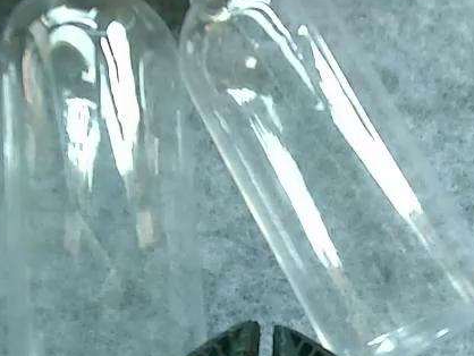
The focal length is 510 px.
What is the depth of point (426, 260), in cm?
14.1
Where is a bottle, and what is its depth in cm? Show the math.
Position in the image: (384, 267)
Endpoints: (242, 192), (395, 110)
Apparent size = √((395 − 242)² + (192 − 110)²) = 174 px
Actual size ≈ 4.9 cm
Depth = focal length × actual size ÷ apparent size = 510 × 4.9 ÷ 174 = 14.4 cm
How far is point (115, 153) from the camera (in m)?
0.142
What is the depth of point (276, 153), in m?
0.144
